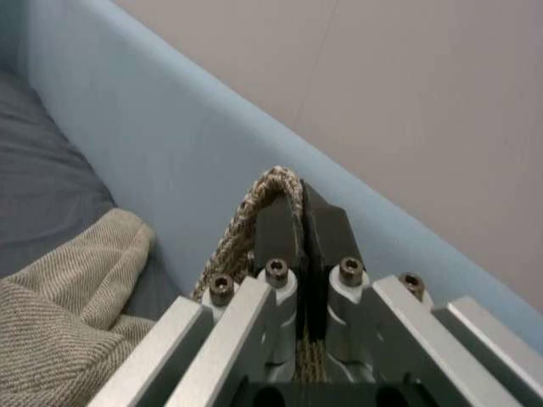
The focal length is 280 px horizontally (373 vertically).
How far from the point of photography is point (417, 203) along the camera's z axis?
0.56 meters

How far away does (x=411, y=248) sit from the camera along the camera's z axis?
477 mm

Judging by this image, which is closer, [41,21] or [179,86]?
[179,86]

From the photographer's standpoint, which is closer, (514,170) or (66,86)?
(514,170)

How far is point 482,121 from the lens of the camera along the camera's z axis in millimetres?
504

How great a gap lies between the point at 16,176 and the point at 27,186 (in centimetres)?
3.4

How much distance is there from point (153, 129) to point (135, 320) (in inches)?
15.56

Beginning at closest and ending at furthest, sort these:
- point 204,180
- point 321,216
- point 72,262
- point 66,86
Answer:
1. point 321,216
2. point 72,262
3. point 204,180
4. point 66,86

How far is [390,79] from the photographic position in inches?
22.76

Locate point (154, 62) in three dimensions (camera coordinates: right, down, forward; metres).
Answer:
(-0.306, -0.287, 0.737)

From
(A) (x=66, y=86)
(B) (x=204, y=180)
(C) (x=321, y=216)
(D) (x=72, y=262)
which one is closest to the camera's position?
(C) (x=321, y=216)

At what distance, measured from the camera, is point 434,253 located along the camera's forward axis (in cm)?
47.2

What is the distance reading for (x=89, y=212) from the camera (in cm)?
66.7

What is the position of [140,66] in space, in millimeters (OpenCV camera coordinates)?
(-353, -285, 754)

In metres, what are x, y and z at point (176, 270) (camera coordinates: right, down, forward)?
(-0.242, 0.128, 0.718)

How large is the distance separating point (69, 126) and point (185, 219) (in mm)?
573

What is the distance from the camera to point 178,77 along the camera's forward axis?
2.319ft

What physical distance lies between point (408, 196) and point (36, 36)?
4.365 feet

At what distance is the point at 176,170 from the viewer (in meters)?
0.70

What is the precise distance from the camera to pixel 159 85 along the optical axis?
72.5 centimetres

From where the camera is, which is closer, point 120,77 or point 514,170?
point 514,170

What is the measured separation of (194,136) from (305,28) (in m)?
0.33

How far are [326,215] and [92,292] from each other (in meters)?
0.51
